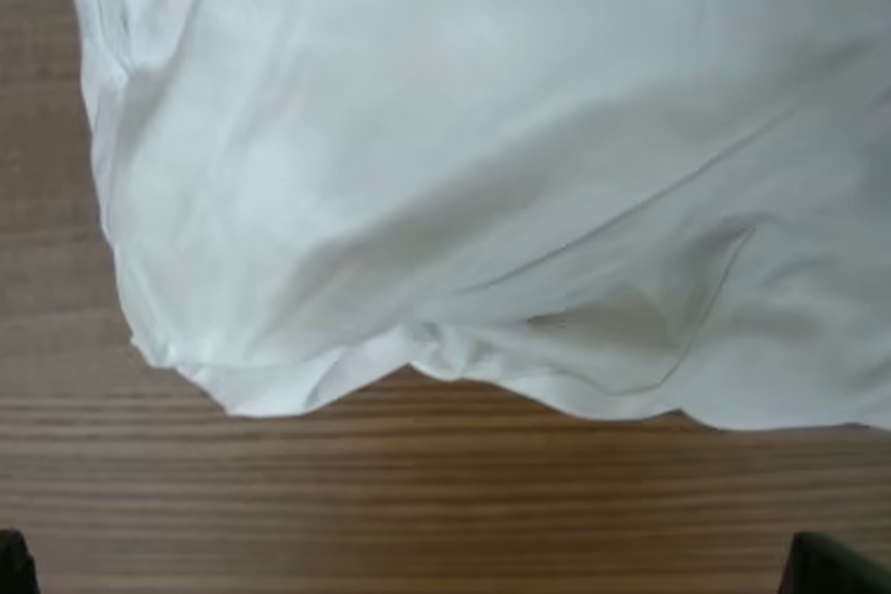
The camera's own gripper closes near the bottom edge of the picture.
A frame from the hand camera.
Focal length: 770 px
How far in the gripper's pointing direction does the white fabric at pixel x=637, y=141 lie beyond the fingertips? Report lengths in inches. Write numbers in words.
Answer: five inches
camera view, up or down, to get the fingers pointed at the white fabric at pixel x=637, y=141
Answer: up
